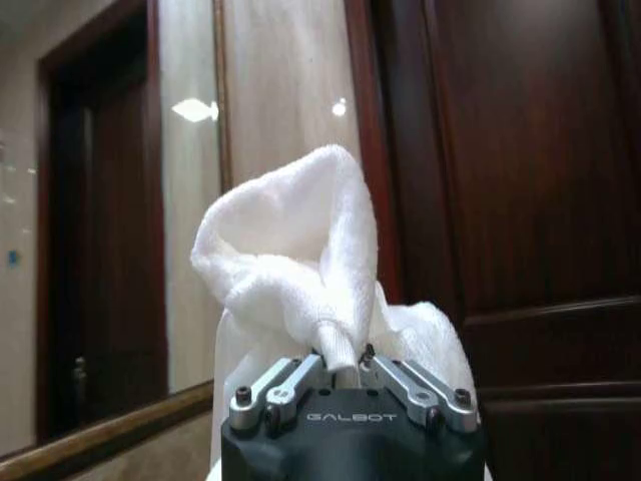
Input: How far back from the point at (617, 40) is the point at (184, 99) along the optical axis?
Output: It's 44.5 centimetres farther away.
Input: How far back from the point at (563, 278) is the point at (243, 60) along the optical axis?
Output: It's 34.5 centimetres farther away.
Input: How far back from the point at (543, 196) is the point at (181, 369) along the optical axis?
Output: It's 28.8 centimetres farther away.
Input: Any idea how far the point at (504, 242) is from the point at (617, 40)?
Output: They're about 42.5 centimetres apart.
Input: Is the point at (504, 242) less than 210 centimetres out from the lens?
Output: Yep.
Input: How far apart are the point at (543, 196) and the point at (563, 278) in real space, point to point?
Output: Looks like 15.5 centimetres.
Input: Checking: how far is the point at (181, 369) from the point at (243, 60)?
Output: That's roughly 81.6 centimetres.
